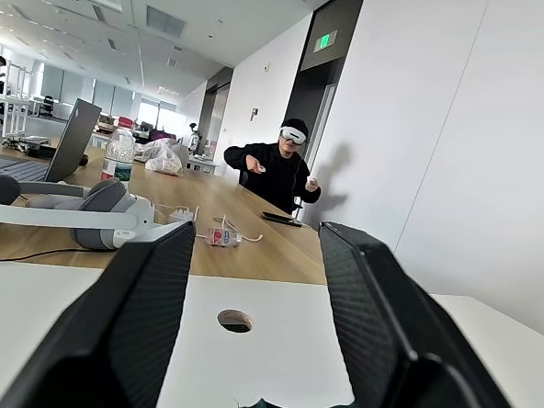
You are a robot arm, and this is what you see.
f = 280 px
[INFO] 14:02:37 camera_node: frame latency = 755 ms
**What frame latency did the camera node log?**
The camera node logged a frame latency of 755 ms.

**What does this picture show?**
It shows an office seen from between two black gripper jaws, with a person wearing a white headset behind a cluttered wooden table.

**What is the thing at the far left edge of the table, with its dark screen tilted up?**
A laptop.

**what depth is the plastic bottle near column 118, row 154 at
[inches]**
The depth is 25.6 inches.

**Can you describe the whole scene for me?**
A person in dark clothing and a white headset stands beside a wood-topped table in a bright office with white walls. On the table are a laptop, a clear bottle, a plastic bag, cables and a grey-and-white device. Two black gripper jaws reach in from the bottom of the view, over a white surface with a round hole.

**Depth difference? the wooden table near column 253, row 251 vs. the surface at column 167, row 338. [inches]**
22.8 inches.

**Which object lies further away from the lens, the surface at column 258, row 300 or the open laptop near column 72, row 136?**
The open laptop near column 72, row 136 is deeper.

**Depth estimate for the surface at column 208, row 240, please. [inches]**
Looks like 24.8 inches.

